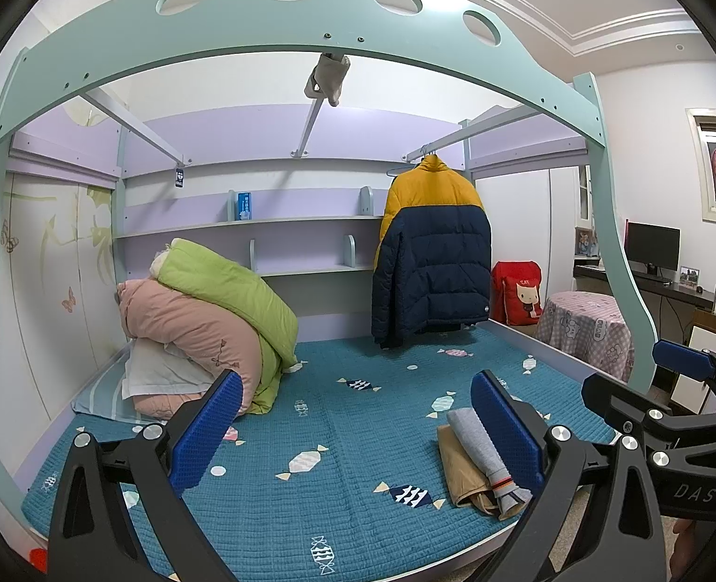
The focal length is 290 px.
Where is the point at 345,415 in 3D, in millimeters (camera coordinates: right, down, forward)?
(-38, 396, 854)

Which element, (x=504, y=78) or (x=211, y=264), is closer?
(x=504, y=78)

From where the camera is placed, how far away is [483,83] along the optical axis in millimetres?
462

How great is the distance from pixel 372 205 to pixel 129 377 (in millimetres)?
1203

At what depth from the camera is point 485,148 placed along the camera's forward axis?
1255 millimetres

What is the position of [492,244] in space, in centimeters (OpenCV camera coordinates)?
(84.4, -29.0, 163.7)

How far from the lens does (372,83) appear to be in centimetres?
123.1

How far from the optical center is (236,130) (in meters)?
1.10

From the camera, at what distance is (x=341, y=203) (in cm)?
133.5

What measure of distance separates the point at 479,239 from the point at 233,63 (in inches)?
58.64

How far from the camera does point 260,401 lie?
0.86 metres

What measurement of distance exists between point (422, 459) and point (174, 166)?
1.52 metres

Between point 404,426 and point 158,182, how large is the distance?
148.9cm

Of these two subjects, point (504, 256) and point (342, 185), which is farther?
point (504, 256)

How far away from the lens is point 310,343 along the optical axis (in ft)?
4.62

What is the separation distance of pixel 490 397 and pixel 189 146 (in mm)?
1463

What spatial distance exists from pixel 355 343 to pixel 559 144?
129.4 cm

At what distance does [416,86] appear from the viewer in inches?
50.73

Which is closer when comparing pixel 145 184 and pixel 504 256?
pixel 145 184

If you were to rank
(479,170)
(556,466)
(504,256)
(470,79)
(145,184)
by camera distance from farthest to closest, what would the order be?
(504,256), (479,170), (145,184), (470,79), (556,466)

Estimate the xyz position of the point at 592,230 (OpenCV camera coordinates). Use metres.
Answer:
(1.785, -0.460, 1.602)

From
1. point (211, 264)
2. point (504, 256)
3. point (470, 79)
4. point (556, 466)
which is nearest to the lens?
point (556, 466)

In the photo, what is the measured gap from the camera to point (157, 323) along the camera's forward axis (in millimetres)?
717
